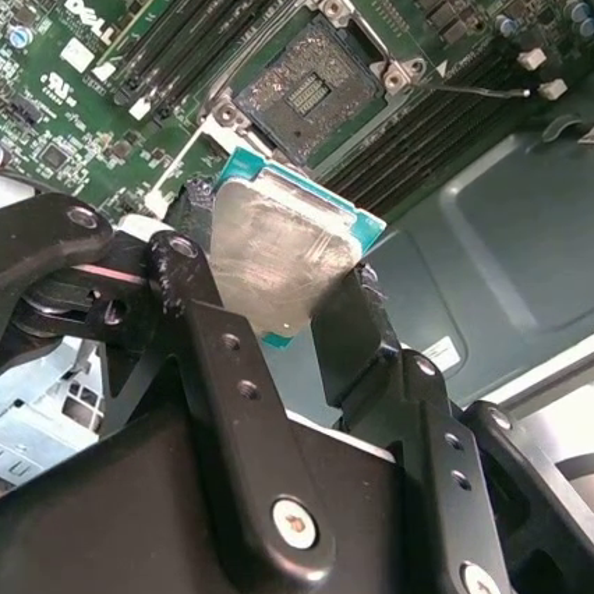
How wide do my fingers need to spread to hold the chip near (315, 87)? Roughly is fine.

About 57 mm, judging by the image.

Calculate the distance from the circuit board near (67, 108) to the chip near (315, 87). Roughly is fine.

Approximately 128 mm.

